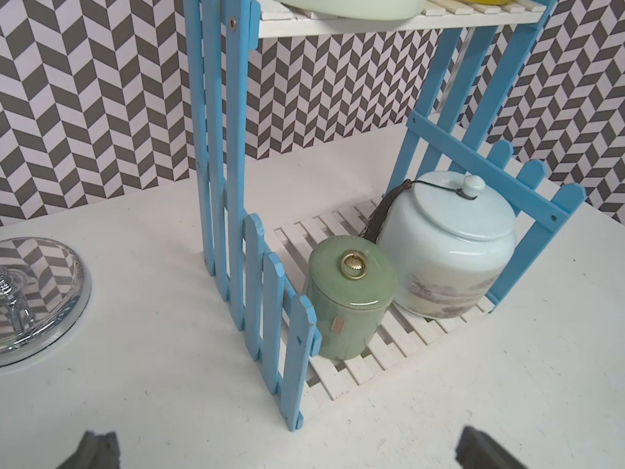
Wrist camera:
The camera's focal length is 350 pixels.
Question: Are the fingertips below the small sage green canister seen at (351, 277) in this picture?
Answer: Yes.

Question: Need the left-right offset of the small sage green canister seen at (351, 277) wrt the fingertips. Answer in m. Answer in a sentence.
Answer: Lining my fingers up with the small sage green canister seen at (351, 277) takes a sideways move of 0.071 meters to the right.

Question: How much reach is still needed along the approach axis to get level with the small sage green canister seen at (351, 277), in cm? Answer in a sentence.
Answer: Projected onto the approach axis, the distance from the fingertips to the small sage green canister seen at (351, 277) comes to 20.3 centimeters.

